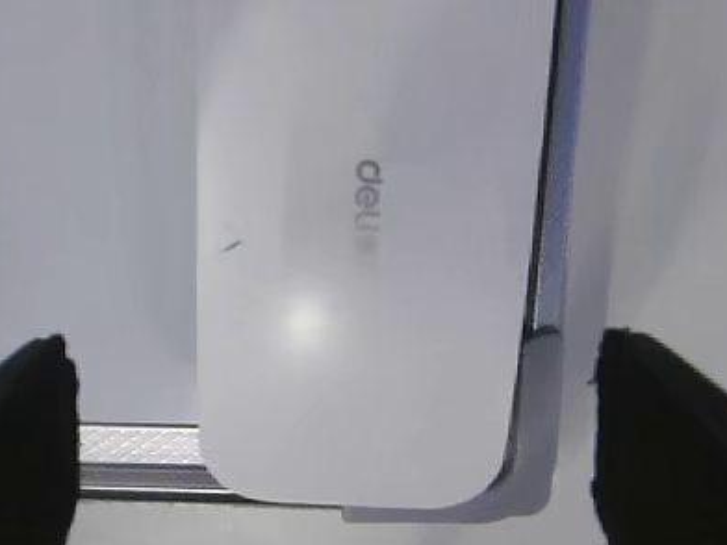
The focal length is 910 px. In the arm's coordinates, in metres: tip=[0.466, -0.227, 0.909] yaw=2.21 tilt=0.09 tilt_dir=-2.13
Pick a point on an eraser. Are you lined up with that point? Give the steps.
Eraser: at (375, 162)
Spot straight below the gripper: (336, 258)
Offset right in the picture ≈ 0.007 m
Offset up in the picture ≈ 0.018 m
Picture right, in the arm's axes = (cos(yaw), sin(yaw)) = (cos(2.21), sin(2.21)) = (-0.597, 0.803)
Picture up, in the arm's axes = (-sin(yaw), cos(yaw)) = (-0.803, -0.597)
Move = offset right * picture right + offset up * picture up = 0.007 * (-0.597, 0.803) + 0.018 * (-0.803, -0.597) = (-0.019, -0.005) m
New position = tip + move = (0.466, -0.227) + (-0.019, -0.005) = (0.447, -0.232) m
Distance to move = sqrt((-0.019)^2 + (-0.005)^2) = 0.01965 m
Lined up (within 0.02 m)? 0.01965 < 0.02, so yes
